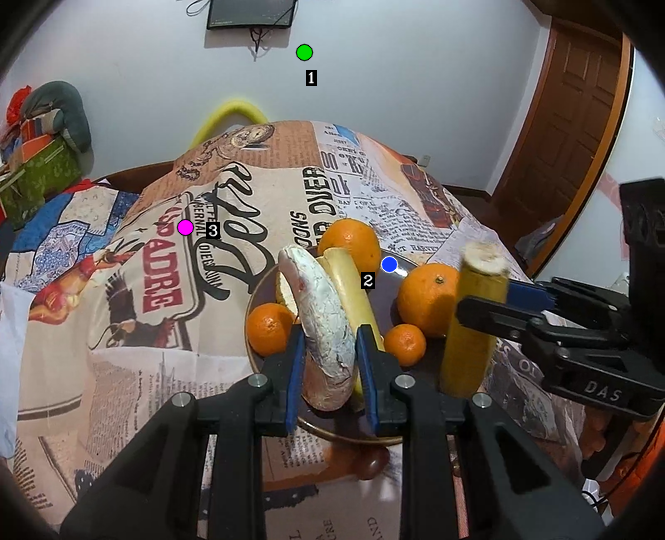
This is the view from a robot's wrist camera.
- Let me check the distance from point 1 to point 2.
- 1282 mm
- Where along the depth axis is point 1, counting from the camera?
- 935 mm
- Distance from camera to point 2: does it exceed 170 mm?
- yep
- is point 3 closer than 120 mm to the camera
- nope
